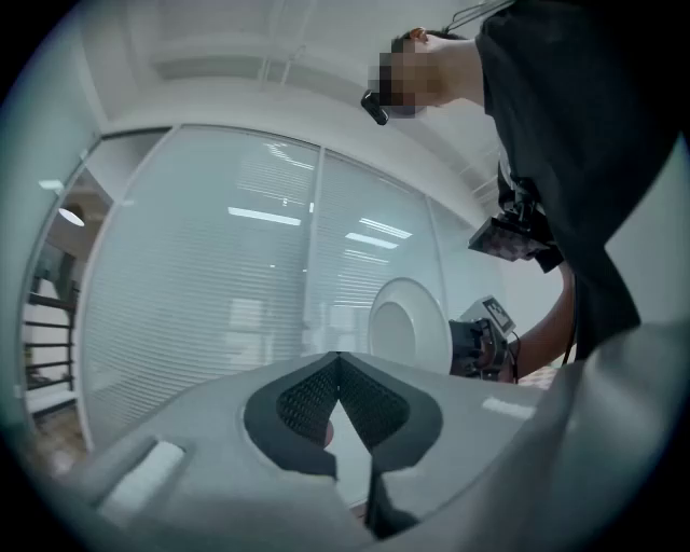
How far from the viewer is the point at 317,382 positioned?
0.079m

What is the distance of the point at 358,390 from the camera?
0.081m

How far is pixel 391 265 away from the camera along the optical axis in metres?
0.675

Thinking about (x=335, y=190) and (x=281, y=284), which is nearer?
(x=281, y=284)

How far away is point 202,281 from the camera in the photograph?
375mm

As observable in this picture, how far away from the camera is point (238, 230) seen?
44.9 cm

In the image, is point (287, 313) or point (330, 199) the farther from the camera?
point (330, 199)

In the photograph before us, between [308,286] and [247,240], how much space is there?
0.239 metres

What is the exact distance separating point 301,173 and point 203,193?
15.00 inches

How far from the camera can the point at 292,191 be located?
1.844ft

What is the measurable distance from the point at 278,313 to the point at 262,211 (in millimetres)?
337

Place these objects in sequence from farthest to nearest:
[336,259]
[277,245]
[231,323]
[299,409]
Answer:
[336,259], [277,245], [231,323], [299,409]

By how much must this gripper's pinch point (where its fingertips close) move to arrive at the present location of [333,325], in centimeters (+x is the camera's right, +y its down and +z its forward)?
(-3.7, 11.1, 39.8)

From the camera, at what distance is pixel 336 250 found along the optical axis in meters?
0.579

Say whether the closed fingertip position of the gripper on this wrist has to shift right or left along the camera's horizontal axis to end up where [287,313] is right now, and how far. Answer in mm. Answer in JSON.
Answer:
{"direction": "left", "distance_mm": 172}

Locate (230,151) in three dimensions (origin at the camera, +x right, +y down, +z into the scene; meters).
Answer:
(-0.451, -0.492, 0.481)

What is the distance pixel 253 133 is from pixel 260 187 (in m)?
0.344

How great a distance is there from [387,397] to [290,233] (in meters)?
0.535

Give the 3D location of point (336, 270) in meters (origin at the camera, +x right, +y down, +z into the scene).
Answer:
(-0.021, -0.014, 0.560)

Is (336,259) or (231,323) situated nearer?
(231,323)

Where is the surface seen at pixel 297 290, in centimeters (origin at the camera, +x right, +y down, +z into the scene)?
(-14.1, 5.1, 48.8)

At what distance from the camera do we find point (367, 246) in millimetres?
643

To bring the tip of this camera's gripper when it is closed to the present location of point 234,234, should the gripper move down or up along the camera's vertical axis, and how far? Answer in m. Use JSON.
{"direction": "up", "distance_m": 0.176}

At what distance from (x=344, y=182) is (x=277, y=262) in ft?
1.575

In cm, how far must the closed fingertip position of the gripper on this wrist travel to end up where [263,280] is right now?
42.0

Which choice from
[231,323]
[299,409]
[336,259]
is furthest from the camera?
[336,259]

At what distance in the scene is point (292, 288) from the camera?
48.4 cm
